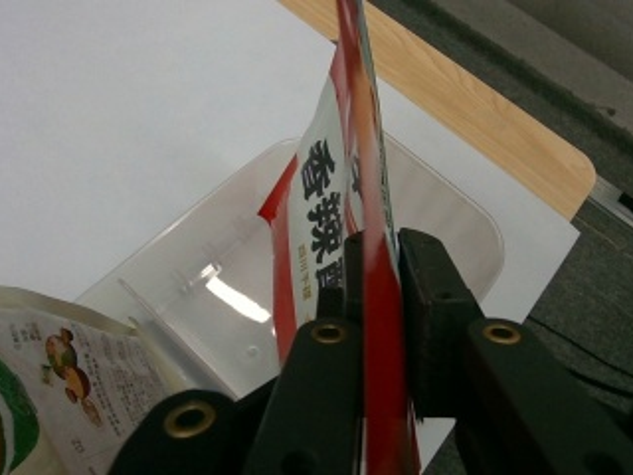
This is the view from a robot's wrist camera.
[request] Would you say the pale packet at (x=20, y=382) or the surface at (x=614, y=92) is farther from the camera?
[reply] That would be the surface at (x=614, y=92).
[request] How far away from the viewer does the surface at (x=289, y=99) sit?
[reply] 34.0 cm from the camera.
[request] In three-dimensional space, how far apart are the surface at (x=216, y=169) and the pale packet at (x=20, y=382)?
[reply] About 20.0 cm apart.
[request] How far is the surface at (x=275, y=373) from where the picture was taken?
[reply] About 25.5 cm.
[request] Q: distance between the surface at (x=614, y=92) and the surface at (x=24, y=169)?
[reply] Looks like 148.1 cm.
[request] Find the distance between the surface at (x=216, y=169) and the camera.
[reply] 31.0 cm from the camera.
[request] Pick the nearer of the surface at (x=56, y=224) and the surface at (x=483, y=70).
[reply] Going with the surface at (x=56, y=224).
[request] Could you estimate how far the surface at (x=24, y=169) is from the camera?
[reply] 30.0 cm, roughly.
